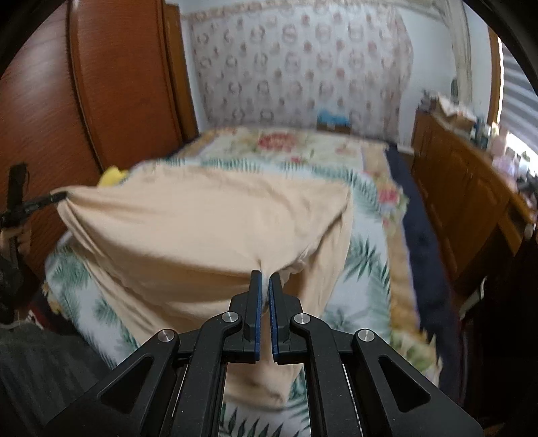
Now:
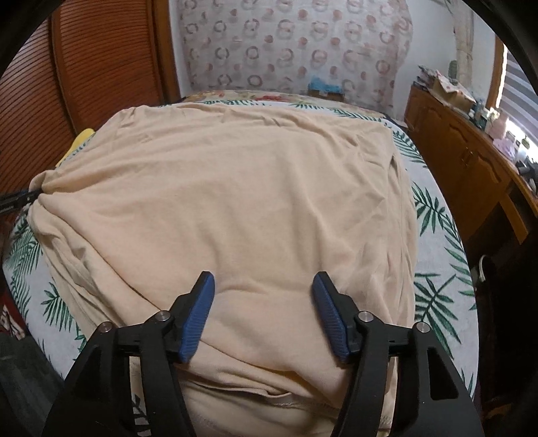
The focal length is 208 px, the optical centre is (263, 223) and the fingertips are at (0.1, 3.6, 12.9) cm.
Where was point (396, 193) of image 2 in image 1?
[332, 249]
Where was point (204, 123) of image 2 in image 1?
[206, 189]
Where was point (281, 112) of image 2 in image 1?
[262, 179]
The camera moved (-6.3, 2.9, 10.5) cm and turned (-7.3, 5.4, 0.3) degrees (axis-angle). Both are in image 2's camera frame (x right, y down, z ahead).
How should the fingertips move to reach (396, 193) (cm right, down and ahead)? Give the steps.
In image 1: (332, 249)
Lens distortion: too large to triangulate
Depth: about 17.0 cm
Right of the camera: about 12.8 cm
Down from the camera: about -2.9 cm
Offset = (right, down, depth) - fingertips = (12.8, -2.9, 17.0) - (0.1, 3.6, 12.9) = (12.7, -6.5, 4.1) cm
Is that point where the fingertips would close? no
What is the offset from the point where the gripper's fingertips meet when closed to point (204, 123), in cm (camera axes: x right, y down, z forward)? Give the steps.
In image 1: (206, 189)
Lens distortion: too large to triangulate
Depth: about 26.8 cm
Right of the camera: about -8.6 cm
Down from the camera: about -14.5 cm
Offset = (right, down, depth) - fingertips = (-8.6, -14.5, 26.8) - (0.1, 3.6, 12.9) = (-8.7, -18.1, 13.9) cm
Is that point where the fingertips would close? no
